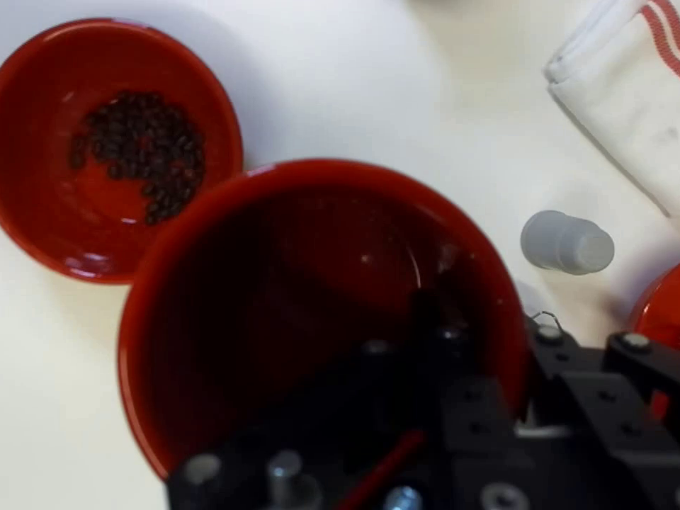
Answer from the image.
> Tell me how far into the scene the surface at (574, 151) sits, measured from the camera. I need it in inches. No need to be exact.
About 16 inches from the camera.
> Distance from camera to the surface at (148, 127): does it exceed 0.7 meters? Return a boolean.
False
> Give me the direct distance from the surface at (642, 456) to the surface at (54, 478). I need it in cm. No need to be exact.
approx 47 centimeters
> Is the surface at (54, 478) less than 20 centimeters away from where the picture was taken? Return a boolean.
False
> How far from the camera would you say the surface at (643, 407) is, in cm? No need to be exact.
Approximately 9 centimeters.
